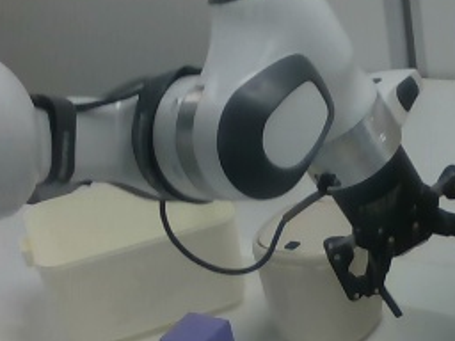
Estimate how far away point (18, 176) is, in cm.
63.1
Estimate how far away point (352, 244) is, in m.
0.96
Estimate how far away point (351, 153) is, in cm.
86.5
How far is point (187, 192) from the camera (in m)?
0.83
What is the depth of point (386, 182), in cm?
89.8
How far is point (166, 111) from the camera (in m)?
0.80
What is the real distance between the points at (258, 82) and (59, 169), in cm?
15.7
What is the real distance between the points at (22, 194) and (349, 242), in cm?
36.7
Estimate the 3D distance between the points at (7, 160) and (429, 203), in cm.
41.9
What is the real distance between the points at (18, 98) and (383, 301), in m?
0.45
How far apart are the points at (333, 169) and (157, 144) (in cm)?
14.7
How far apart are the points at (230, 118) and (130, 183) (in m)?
0.13
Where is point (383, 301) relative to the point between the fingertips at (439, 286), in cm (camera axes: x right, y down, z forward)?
-5.4, 1.4, -1.5
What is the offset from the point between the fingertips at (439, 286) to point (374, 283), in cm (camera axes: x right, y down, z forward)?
-6.2, -0.2, -3.6
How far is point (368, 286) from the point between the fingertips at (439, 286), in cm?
7.3
